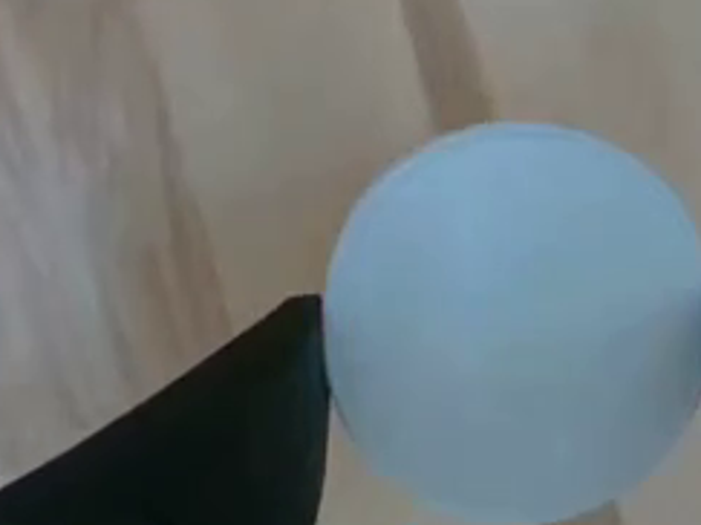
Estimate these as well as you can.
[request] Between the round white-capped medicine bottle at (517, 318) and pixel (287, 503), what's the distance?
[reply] 1.2 inches
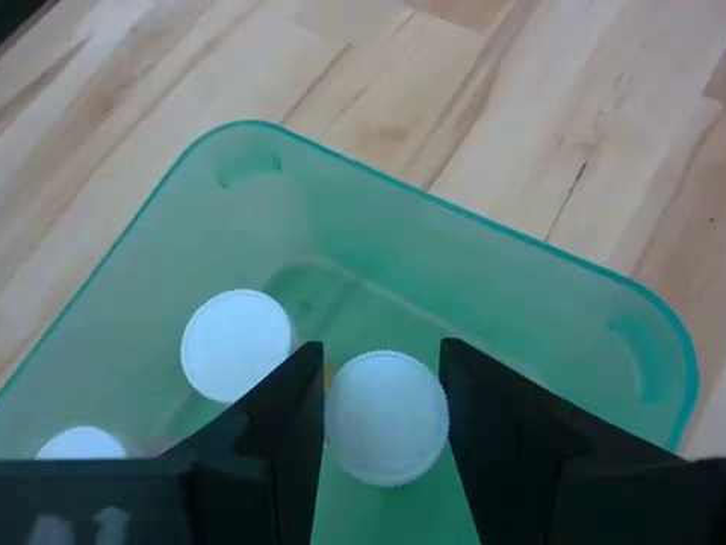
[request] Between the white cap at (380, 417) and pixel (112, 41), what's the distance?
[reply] 10.0 inches
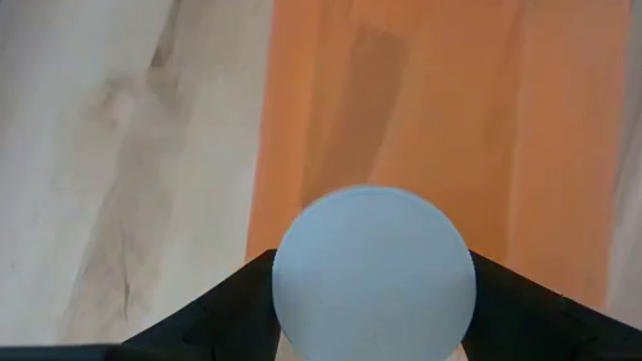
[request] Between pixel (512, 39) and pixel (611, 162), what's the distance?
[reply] 3.2 inches
